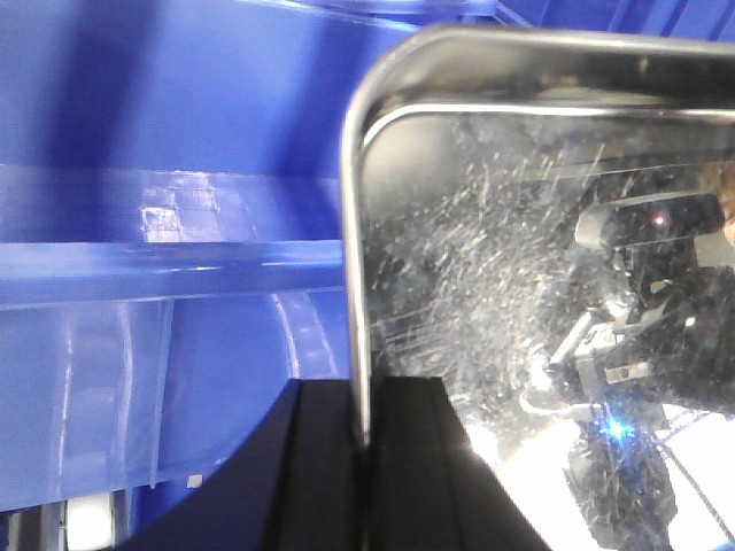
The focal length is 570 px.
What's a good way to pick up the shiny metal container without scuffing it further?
Hold it gently by its rolled rim and lift it straight up, without scraping its scratched surface.
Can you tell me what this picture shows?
It is a close-up of a scratched, reflective metal container beside blue plastic, with the dark gripper at the bottom of the view.
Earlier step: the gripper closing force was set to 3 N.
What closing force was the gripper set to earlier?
3 N
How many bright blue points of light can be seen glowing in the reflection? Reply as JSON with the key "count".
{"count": 1}
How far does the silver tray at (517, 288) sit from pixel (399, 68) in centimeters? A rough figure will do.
7
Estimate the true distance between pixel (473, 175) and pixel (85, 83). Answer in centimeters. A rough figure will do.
39
